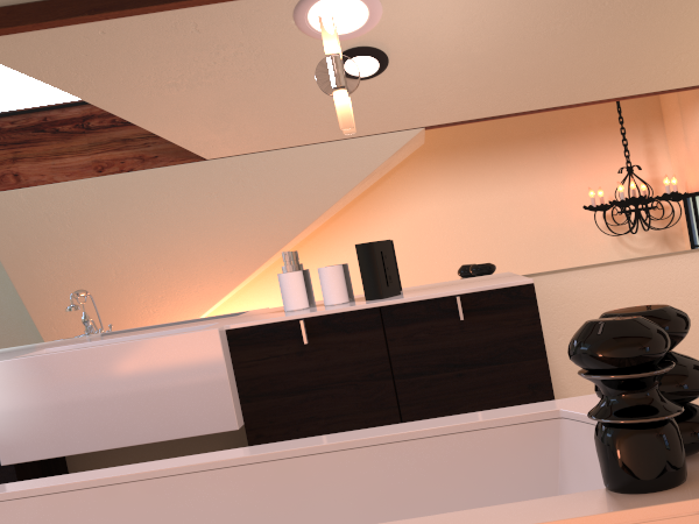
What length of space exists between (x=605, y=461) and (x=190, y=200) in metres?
2.11

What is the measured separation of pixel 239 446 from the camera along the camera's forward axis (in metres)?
3.14

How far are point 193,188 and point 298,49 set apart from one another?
20.2 inches

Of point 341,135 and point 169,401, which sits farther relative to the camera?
point 341,135

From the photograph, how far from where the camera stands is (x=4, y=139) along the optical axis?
3150mm

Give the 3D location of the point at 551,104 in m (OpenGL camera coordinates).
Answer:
(0.60, 0.47, -3.04)

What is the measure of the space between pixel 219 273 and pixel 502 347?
0.91 metres

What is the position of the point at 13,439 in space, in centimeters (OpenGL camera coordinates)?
(-86, -46, -272)

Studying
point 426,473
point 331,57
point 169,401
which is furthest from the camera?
point 331,57

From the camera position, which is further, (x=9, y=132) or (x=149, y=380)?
(x=9, y=132)

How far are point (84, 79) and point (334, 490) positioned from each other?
1.77 m

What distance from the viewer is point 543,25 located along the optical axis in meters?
3.05

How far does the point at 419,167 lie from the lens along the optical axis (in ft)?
10.1

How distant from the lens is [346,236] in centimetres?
308

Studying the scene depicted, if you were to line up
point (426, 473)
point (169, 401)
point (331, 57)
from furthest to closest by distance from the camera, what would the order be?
1. point (331, 57)
2. point (169, 401)
3. point (426, 473)

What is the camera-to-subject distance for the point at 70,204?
314cm

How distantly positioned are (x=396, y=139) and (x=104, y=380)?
3.56ft

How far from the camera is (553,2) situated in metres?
3.05

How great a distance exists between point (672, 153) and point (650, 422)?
2.01m

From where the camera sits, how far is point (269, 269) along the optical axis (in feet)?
10.2

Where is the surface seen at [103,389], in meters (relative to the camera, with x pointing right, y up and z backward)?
(-0.63, -0.33, -2.69)

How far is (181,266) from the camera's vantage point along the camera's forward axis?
3.12 m

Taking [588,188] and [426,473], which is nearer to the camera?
[426,473]
